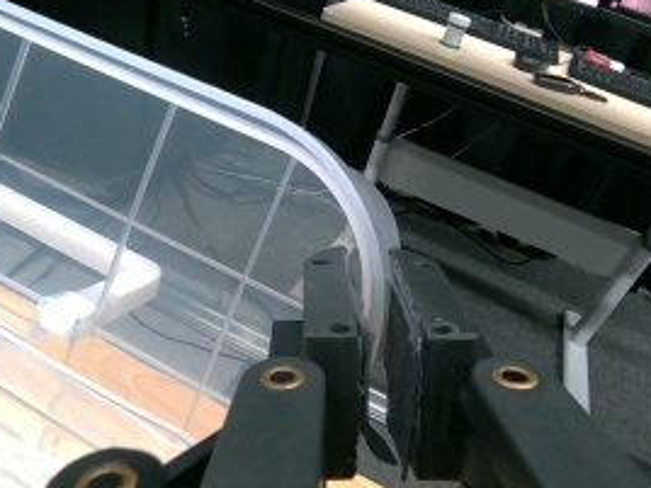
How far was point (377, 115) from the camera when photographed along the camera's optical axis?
6.189ft

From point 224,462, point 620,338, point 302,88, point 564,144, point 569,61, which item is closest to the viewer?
point 224,462

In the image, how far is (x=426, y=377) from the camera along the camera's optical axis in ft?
0.26

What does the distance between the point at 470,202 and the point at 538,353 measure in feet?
1.57

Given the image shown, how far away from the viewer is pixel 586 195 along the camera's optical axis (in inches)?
65.89

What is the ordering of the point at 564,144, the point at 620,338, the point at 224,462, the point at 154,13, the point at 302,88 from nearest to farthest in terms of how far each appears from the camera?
the point at 224,462, the point at 564,144, the point at 154,13, the point at 620,338, the point at 302,88

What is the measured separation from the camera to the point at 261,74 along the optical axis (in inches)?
76.81

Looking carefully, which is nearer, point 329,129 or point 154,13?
point 154,13

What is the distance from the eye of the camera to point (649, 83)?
117.0 centimetres

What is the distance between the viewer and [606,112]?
924mm

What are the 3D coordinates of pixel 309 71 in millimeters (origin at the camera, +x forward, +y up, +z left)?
(1888, 612, 56)

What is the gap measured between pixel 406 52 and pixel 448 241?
1.08 m

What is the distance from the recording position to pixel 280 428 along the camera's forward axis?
61mm

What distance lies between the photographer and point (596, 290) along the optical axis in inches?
72.91

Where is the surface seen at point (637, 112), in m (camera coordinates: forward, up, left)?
(0.984, 0.244, -0.582)

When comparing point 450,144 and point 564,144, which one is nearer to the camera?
point 564,144

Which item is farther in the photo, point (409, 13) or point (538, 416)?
point (409, 13)

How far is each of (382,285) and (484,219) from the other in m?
1.49

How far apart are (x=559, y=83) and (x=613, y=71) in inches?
11.37

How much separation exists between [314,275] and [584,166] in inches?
69.05

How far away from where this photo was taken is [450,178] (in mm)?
1492

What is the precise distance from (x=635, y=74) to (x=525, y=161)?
1.583ft

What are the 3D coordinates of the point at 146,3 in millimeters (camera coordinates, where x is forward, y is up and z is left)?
(1355, 615, 456)
